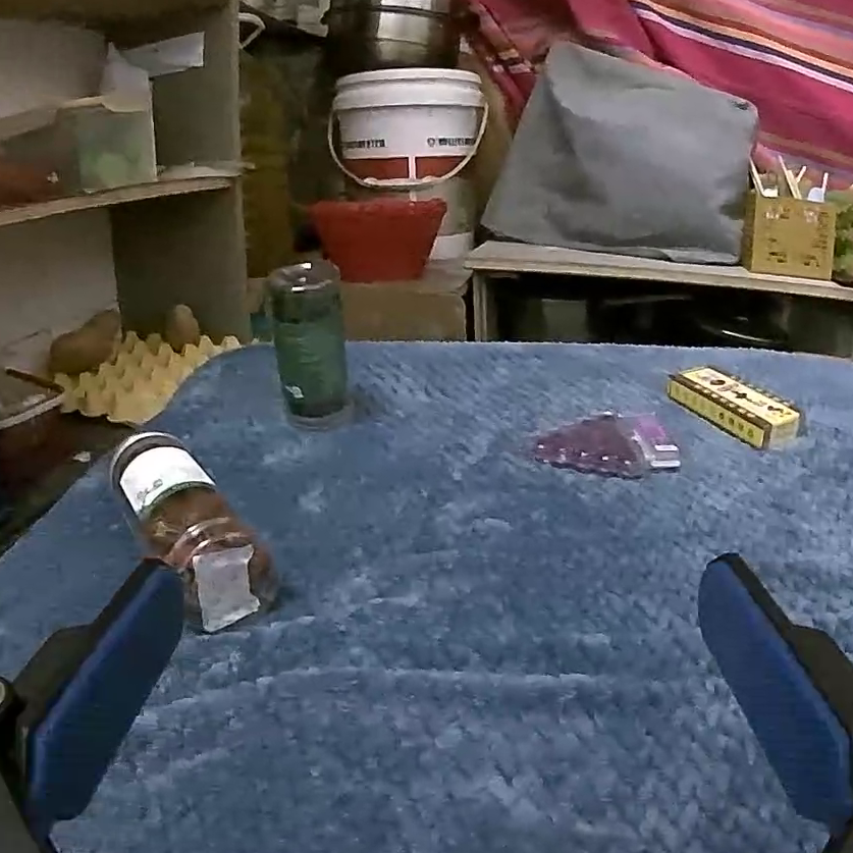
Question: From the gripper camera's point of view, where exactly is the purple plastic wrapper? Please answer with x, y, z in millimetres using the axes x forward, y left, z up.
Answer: (442, -122, -41)

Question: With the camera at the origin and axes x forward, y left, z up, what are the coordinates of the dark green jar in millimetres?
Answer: (466, 94, 28)

